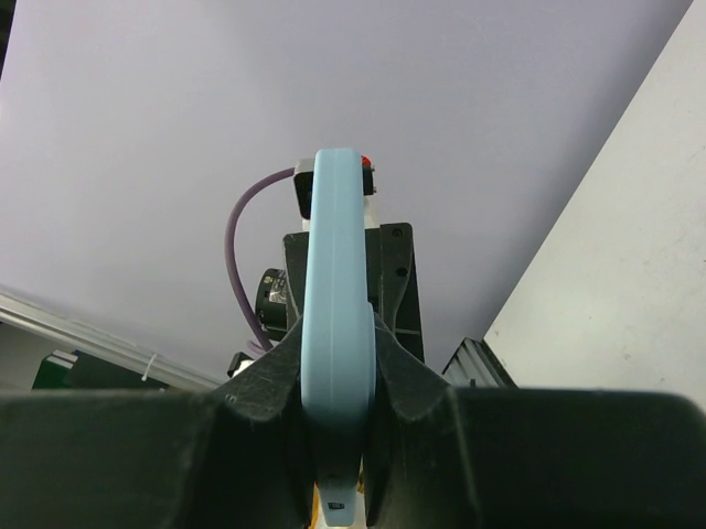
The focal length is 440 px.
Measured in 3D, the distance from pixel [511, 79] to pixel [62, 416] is 806 mm.
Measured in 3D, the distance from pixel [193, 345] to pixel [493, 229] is 602 mm.
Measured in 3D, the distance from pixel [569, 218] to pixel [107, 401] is 780 mm.
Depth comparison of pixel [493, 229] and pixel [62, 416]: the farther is pixel [493, 229].
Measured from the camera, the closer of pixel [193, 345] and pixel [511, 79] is pixel [511, 79].
